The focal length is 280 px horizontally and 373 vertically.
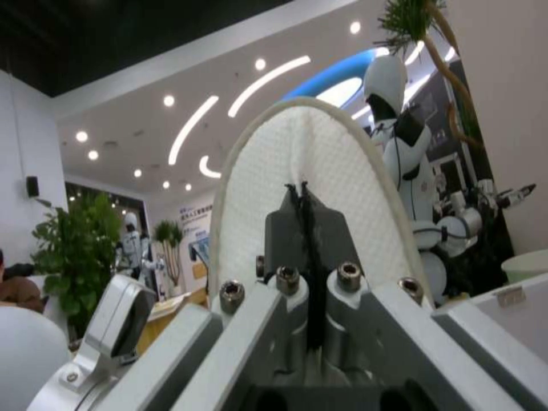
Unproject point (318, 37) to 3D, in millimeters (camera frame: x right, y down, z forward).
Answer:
(629, -1807, 4021)

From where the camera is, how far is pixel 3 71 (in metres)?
3.062

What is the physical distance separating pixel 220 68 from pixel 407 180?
342.4cm

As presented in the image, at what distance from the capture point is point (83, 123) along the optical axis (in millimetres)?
3834

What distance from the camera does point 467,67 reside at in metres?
1.694

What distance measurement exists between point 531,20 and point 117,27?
4085 millimetres

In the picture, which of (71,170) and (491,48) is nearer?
(491,48)

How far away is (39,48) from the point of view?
344.9 cm

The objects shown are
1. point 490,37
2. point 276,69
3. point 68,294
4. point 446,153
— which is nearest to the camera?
point 490,37

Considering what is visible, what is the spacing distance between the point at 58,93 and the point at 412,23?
417.5 cm

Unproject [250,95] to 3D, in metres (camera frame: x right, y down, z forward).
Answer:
(-0.412, -1.379, 4.681)

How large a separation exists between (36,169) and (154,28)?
6.143 ft

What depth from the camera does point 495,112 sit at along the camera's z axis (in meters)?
1.554

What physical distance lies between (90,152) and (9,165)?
5.559ft

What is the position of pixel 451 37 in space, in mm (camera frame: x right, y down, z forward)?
(1099, -779, 1725)

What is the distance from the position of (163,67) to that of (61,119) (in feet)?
4.733

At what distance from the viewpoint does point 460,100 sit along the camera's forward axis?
1992 millimetres

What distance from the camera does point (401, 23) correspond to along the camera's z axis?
6.765ft

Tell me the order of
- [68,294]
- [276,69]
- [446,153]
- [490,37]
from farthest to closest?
[276,69] → [68,294] → [446,153] → [490,37]

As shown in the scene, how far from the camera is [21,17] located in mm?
3082

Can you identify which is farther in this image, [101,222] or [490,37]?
[101,222]

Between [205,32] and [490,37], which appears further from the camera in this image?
[205,32]

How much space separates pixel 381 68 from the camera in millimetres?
1178
